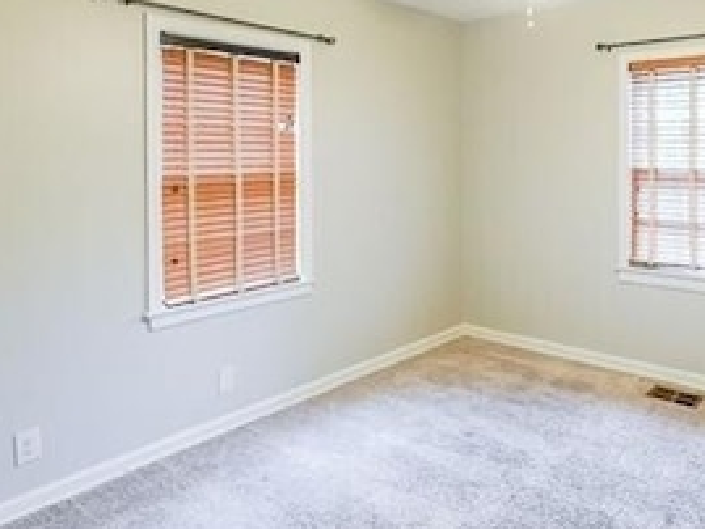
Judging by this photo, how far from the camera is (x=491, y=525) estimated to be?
103 inches

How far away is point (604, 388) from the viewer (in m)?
3.86

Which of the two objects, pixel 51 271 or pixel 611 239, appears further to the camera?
pixel 611 239

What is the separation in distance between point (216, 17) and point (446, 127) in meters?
1.94

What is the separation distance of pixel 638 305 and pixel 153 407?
2.77m

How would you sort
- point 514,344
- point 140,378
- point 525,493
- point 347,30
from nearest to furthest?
1. point 525,493
2. point 140,378
3. point 347,30
4. point 514,344

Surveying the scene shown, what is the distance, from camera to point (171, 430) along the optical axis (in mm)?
3458

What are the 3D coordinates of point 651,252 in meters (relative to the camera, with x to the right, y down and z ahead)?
(1.88, -0.08, 3.94)

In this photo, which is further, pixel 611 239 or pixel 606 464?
pixel 611 239

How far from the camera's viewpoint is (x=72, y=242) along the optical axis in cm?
302

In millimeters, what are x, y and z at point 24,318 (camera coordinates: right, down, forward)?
(-1250, 181, 2939)

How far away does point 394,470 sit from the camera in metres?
3.10

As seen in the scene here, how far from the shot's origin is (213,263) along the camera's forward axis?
3.53 metres

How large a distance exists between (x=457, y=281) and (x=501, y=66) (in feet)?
5.28

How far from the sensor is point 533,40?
13.9ft

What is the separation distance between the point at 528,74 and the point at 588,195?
0.93m

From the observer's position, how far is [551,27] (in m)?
4.13

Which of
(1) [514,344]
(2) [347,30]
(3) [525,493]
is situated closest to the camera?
(3) [525,493]

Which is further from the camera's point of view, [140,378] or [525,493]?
[140,378]

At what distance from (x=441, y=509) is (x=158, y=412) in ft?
4.66

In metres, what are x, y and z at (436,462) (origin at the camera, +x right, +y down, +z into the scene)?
(0.41, 0.87, 3.14)

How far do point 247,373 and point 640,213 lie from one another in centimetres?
249

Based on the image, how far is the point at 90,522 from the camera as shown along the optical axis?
291cm
